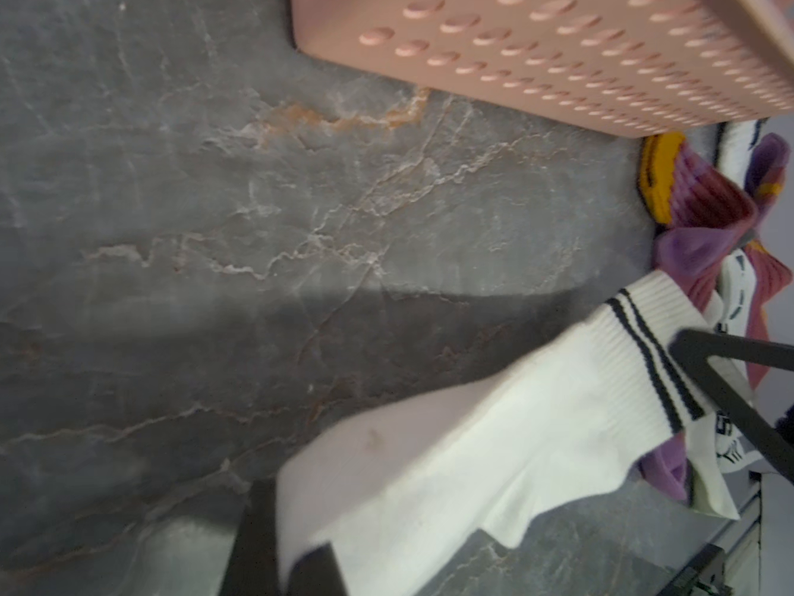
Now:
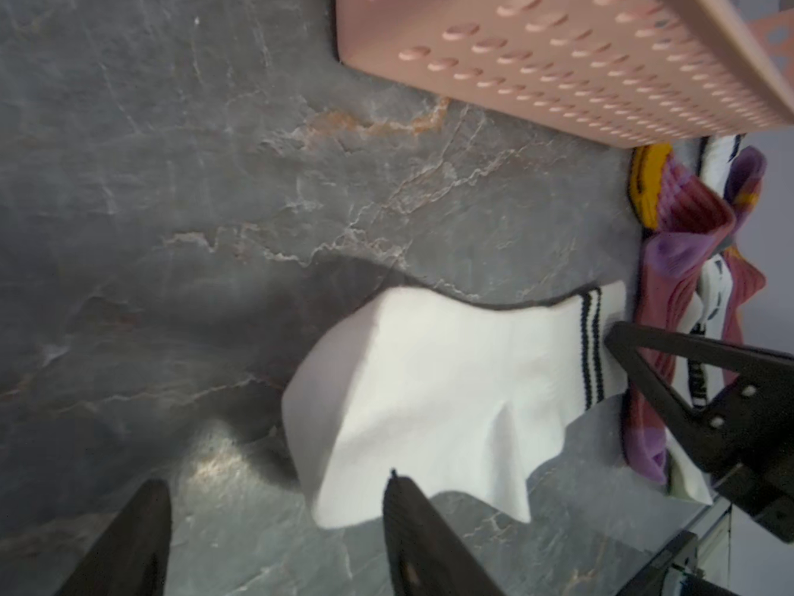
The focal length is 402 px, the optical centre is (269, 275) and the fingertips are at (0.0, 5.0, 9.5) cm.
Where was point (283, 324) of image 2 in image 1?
[236, 344]
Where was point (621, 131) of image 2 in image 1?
[627, 120]
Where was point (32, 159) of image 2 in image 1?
out of view
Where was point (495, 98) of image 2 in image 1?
[480, 86]
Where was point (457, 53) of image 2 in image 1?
[426, 34]
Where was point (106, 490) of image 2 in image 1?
[18, 543]
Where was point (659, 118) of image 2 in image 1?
[667, 104]
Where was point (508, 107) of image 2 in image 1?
[497, 97]
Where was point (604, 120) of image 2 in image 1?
[605, 108]
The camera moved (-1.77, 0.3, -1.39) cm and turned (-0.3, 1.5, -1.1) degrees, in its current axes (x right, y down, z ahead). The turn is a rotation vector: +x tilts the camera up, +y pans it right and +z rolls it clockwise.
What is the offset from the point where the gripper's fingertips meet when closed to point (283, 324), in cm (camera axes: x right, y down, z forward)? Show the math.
Same point in image 1: (236, 344)
Lens distortion: small
Corrected for the turn = (236, 344) rotated by (0.3, -1.5, 1.1) degrees = (224, 341)
Parallax in x = 224 - 283 = -59 px
Pixels from centre = 224 - 269 = -45 px
Depth = (focal length * move right - pixels from centre * move ahead) / parallax = (402 * (-1.77) - (-45) * (-1.39)) / (-59) = (-711.54 - 62.55) / (-59) = -774.09 / (-59) = 13.1 cm
Right of the camera = (x - centre x) * depth / focal length = (283 - 269) * 13.1 / 402 = 0.5 cm
Down from the camera = (y - centre y) * depth / focal length = (324 - 275) * 13.1 / 402 = 1.6 cm
Offset = (right, down, depth) - fingertips = (0.5, 1.6, 13.1) - (0.0, 5.0, 9.5) = (0.5, -3.4, 3.6) cm
Between the fingers? no
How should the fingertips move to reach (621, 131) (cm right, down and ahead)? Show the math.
Same point in image 1: (627, 120)
Lens distortion: small
Corrected for the turn = (627, 120) rotated by (0.3, -1.5, 1.1) degrees = (612, 128)
Parallax in x = 612 - 621 = -9 px, too small to triangulate
Depth: about 22.5 cm
Right of the camera: about 19.8 cm
Down from the camera: about -7.6 cm
Offset = (right, down, depth) - fingertips = (19.8, -7.6, 22.5) - (0.0, 5.0, 9.5) = (19.8, -12.6, 13.0) cm
Between the fingers? no
